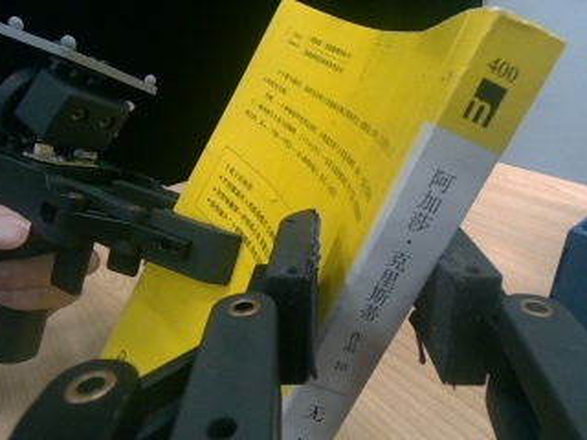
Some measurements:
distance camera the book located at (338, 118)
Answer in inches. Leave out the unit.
5.6
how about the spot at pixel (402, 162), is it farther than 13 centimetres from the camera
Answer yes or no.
No.
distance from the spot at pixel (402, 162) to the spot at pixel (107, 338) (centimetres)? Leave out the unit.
29.6
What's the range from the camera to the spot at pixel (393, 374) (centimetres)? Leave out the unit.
24.7
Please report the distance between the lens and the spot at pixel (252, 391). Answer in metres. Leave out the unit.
0.051
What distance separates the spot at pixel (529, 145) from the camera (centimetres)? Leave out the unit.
170.5
